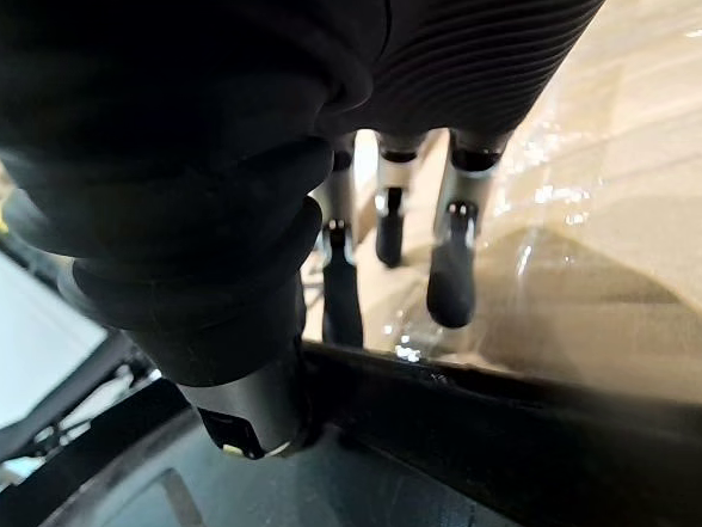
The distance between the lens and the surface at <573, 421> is 7 centimeters.
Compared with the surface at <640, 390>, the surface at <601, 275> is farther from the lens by 4 centimeters.
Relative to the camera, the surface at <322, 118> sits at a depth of 8 centimeters.
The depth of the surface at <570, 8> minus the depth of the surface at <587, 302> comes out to -8 centimeters.
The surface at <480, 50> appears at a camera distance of 6 centimeters.
